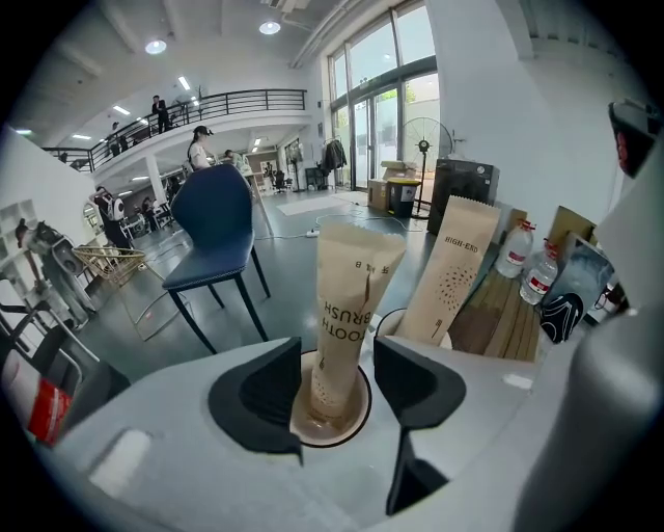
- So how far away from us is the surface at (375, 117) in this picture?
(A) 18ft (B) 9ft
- B
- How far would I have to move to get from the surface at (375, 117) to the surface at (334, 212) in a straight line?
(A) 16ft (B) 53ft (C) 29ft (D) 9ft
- D
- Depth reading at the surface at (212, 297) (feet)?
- 3ft.
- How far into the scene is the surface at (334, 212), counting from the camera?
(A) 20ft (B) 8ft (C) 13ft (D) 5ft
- B
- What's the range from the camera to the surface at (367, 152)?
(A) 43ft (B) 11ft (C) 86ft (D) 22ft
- B
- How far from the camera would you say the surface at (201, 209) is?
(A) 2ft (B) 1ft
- A
